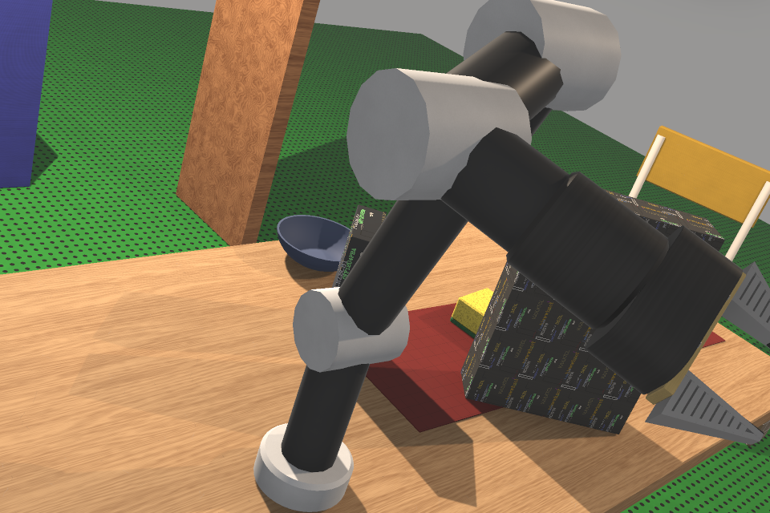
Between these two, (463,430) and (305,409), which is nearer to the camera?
(305,409)

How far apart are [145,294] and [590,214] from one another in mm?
706

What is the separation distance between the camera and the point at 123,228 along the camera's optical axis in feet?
9.571

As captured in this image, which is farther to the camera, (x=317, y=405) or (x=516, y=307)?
(x=516, y=307)

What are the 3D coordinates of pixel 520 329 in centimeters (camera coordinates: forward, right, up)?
(97.9, 15.7, -8.5)

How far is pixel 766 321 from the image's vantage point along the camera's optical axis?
45.9cm

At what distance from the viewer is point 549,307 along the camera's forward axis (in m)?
0.966

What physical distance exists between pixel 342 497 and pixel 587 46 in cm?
48.4

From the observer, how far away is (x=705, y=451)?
1.091m

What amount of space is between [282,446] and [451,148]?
1.474 ft

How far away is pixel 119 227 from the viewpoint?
2914 millimetres

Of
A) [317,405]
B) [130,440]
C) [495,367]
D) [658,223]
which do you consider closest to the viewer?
[317,405]

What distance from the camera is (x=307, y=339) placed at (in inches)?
28.64

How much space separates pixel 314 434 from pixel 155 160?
9.491 feet

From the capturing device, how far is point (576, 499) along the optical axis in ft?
3.022

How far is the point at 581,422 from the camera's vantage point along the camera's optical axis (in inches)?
41.10

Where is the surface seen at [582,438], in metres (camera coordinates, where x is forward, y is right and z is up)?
(1.027, 0.240, -0.221)
